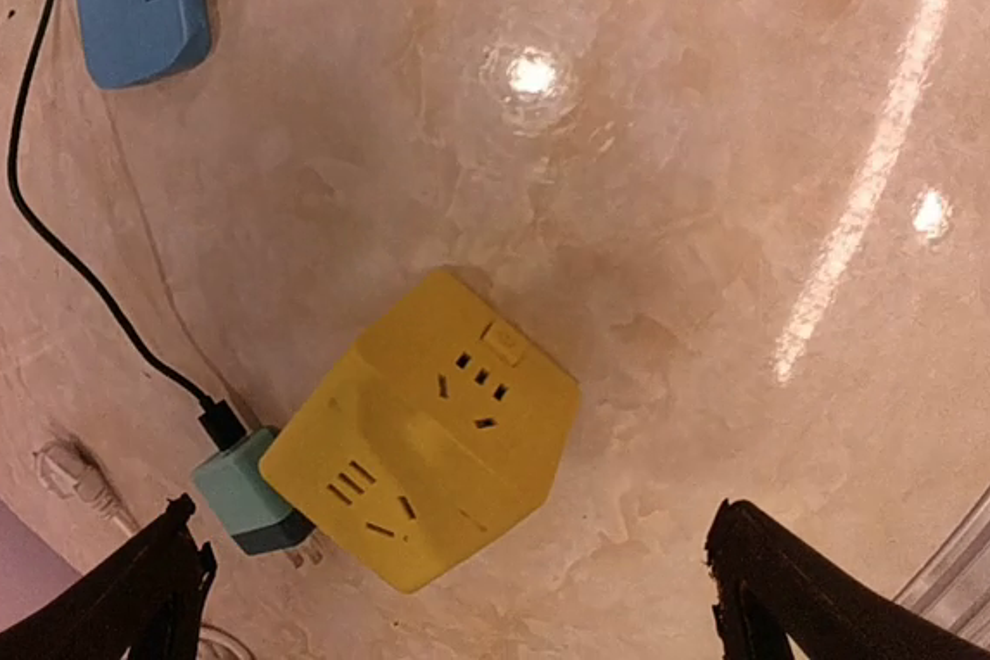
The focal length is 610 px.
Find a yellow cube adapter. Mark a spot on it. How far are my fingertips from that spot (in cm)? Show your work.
Where the fingertips would meet: pixel (453, 548), depth ≈ 9.4 cm
Yellow cube adapter: pixel (422, 448), depth ≈ 13.4 cm
Ahead = object depth − fingertip depth = 13.4 − 9.4 = 4.0 cm
Right of the fingertips ≈ -0.7 cm
Down from the fingertips ≈ -0.5 cm
Straight-line distance = √(ahead² + right² + down²) = √(4.0² + (-0.7)² + (-0.5)²) = 4.1 cm
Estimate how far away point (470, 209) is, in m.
0.178
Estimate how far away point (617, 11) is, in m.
0.147
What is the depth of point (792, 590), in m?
0.065
